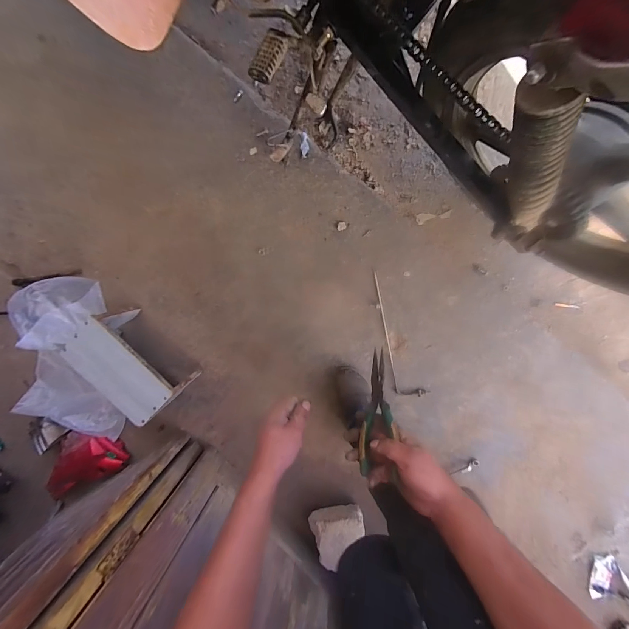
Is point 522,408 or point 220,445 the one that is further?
point 220,445

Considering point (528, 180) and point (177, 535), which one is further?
point (177, 535)

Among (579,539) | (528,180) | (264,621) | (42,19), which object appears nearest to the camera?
(528,180)

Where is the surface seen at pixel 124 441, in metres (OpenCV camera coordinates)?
(-0.676, 0.452, 1.047)

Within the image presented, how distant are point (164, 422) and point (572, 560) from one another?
4.719 ft

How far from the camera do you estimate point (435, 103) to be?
559 millimetres

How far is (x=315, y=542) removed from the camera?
3.246ft

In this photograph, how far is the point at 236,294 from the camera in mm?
937

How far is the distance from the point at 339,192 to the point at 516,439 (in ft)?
3.066

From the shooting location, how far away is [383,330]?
89.4 cm

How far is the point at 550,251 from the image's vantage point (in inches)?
23.43

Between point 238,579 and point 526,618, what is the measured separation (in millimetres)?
319

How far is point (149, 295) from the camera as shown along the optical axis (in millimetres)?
960

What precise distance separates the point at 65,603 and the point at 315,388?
708mm

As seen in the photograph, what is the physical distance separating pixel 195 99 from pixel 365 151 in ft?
1.710

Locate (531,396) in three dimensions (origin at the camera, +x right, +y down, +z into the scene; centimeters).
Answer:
(66.9, 25.2, 90.4)

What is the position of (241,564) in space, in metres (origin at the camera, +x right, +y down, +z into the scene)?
(-0.093, 0.316, 0.371)

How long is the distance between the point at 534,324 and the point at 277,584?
1076 millimetres

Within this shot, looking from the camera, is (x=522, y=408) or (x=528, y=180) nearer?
(x=528, y=180)

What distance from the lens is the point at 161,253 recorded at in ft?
3.024

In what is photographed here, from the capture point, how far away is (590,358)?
0.886 m

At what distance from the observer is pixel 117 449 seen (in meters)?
1.043

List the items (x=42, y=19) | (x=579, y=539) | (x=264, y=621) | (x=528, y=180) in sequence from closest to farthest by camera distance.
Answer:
(x=528, y=180), (x=264, y=621), (x=42, y=19), (x=579, y=539)
